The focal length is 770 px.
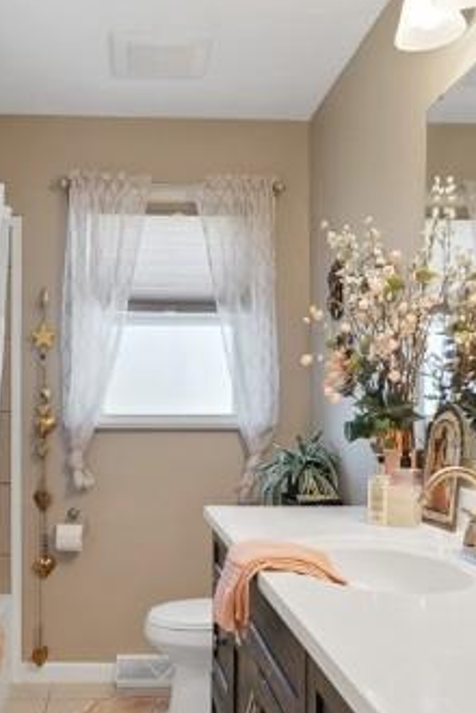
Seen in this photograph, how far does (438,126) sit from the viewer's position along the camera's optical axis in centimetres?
210

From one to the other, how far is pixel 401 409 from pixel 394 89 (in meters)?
1.05

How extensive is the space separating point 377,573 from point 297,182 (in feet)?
7.40

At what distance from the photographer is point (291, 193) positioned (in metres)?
3.56

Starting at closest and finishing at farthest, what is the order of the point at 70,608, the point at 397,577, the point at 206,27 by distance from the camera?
1. the point at 397,577
2. the point at 206,27
3. the point at 70,608

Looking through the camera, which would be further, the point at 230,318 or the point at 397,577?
the point at 230,318

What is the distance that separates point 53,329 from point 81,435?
489 millimetres

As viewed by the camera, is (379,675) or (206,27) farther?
(206,27)

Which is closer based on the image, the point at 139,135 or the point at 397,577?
the point at 397,577

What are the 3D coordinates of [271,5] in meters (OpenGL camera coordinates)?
(0.10, 1.13, -2.57)

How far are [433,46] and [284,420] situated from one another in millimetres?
1859

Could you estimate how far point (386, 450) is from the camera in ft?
7.16

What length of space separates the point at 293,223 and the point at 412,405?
5.23 feet

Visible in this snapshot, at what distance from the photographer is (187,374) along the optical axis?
3512 mm

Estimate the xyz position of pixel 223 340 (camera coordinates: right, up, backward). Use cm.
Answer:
(-7, 6, -345)

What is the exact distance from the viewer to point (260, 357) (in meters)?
3.41

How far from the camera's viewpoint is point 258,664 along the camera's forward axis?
1.47 meters

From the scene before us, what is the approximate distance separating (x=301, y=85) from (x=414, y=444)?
5.53ft

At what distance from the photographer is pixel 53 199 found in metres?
3.39

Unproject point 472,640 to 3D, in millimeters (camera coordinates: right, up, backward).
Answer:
(304, -375, -1012)

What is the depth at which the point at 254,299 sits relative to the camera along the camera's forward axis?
3.42m

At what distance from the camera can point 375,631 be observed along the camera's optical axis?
1.02 m

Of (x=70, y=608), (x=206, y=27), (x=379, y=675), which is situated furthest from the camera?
(x=70, y=608)
